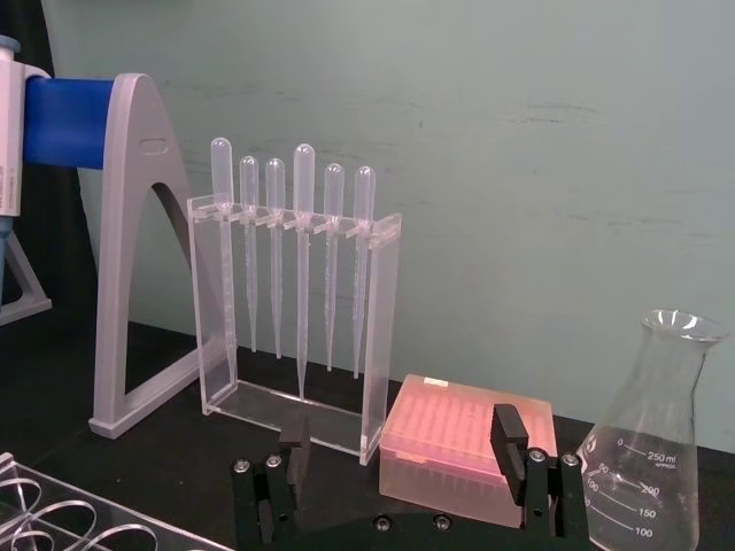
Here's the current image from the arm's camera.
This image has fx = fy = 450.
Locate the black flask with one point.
I can't find the black flask in this picture.
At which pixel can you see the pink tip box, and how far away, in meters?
(465,449), 0.284 m
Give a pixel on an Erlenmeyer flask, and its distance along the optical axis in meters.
(655,441), 0.258 m
